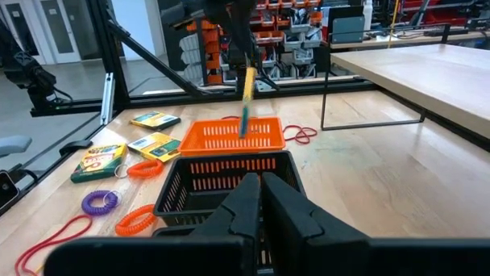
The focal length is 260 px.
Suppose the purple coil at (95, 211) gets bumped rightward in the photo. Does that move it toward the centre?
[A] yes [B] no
[A] yes
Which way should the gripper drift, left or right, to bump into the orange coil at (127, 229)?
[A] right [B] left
[B] left
